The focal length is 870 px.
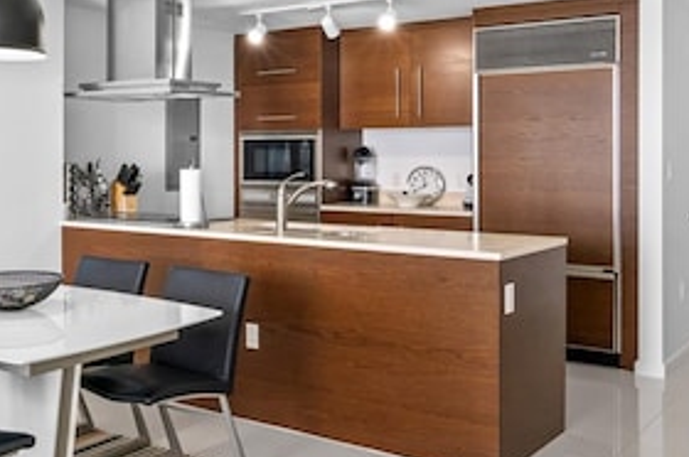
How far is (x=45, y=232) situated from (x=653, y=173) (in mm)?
3573

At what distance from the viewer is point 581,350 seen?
19.0ft

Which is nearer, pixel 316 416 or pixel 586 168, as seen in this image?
pixel 316 416

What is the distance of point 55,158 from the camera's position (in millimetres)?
4863

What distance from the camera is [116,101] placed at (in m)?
5.83

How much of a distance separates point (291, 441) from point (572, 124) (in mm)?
2808

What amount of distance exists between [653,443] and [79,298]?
105 inches

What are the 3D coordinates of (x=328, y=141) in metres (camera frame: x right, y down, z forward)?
(-0.14, -0.69, 6.81)

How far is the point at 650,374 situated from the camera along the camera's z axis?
5.49 meters

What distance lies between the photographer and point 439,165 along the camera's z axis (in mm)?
6885

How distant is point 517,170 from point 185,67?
88.7 inches

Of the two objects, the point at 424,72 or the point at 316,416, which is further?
the point at 424,72

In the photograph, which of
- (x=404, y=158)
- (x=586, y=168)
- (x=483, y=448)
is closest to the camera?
(x=483, y=448)

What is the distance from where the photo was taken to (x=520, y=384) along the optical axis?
388 cm

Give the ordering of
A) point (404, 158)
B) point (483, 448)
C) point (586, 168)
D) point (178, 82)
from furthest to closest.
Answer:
point (404, 158)
point (586, 168)
point (178, 82)
point (483, 448)

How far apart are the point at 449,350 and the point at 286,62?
3.66 metres

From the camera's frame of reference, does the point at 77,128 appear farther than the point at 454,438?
Yes

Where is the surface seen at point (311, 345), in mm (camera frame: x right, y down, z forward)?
(-166, 535, 4112)

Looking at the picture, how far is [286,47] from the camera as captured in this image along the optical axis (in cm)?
681

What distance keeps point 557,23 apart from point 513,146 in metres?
0.82

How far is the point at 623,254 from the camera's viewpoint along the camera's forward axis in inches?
219

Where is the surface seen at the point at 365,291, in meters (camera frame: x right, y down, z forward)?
(0.08, 0.27, 3.94)

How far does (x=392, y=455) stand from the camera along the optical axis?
3927 mm
